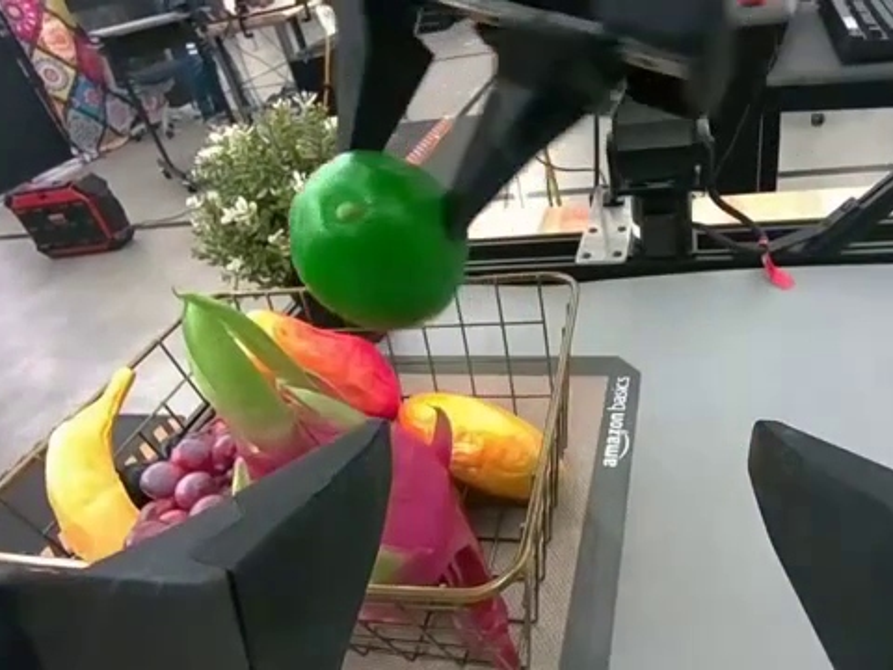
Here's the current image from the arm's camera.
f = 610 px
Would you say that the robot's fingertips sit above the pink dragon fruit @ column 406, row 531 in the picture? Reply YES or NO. YES
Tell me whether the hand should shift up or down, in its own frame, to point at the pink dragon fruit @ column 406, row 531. down
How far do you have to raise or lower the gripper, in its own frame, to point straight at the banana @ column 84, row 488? down by 12.0 cm
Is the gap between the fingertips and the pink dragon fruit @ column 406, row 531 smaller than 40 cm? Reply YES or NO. YES
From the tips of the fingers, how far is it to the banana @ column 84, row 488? 30.8 cm
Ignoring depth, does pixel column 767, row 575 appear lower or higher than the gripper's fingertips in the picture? lower
